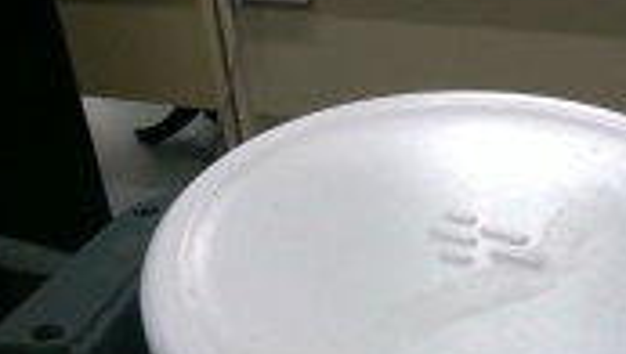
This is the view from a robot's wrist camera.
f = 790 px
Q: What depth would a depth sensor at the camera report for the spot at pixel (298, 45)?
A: It's 159.5cm away.
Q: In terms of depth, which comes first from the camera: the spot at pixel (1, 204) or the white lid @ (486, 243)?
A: The white lid @ (486, 243) is closer to the camera.
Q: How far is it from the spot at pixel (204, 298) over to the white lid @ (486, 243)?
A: My estimate is 2.6cm.
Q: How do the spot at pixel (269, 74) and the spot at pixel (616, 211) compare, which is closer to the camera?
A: The spot at pixel (616, 211) is in front.
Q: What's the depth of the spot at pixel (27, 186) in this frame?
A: Somewhere near 153.3cm.
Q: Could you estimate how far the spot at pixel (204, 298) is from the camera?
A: I'd say 7.0cm.
